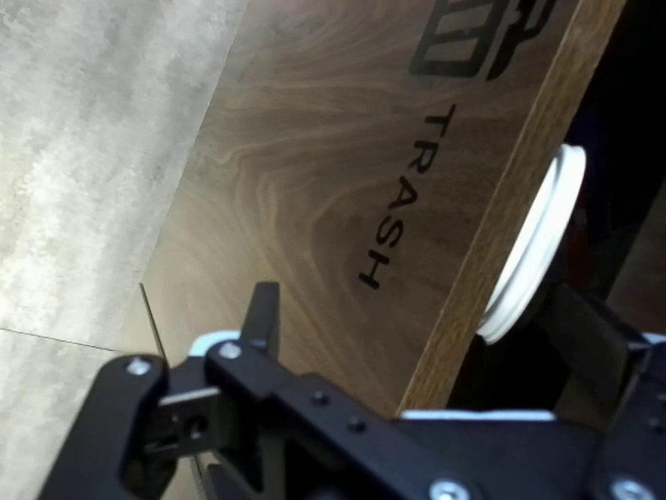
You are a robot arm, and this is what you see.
How far is it from the spot at pixel (118, 315) over to the spot at pixel (311, 317)? Use cm. Round it.
Answer:
57 cm
How far is the spot at pixel (294, 182) away from the bin at (501, 229)? Use cm. Round it.
Answer:
17 cm
Estimate the depth separation of the spot at pixel (294, 182) relative to the bin at (501, 229). Use cm. Round it.
Answer:
15 cm
